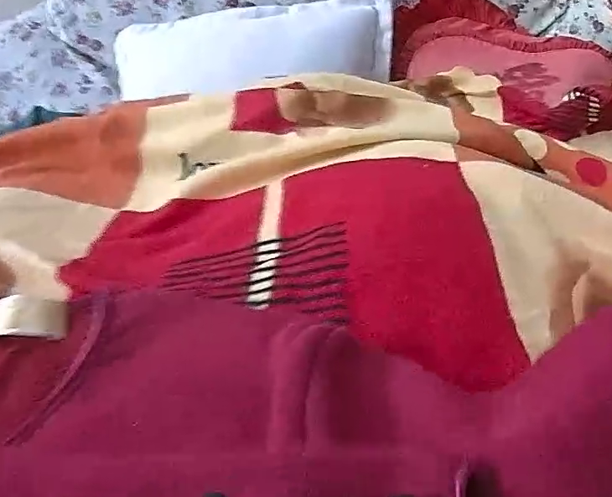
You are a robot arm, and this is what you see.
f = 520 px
the spot at pixel (384,155) depth from viewpoint = 36 centimeters
closest between the spot at pixel (485,315) and the spot at pixel (108,48) = the spot at pixel (485,315)
white pillow position in the image = (257,39)
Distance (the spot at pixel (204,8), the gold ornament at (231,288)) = gold ornament not found
